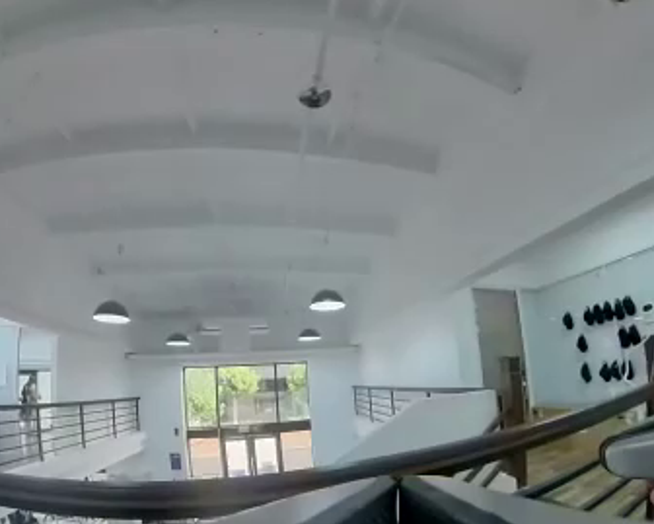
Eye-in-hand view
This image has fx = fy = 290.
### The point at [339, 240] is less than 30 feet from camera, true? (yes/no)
yes

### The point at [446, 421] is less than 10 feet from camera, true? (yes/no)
yes

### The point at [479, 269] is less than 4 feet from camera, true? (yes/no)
no

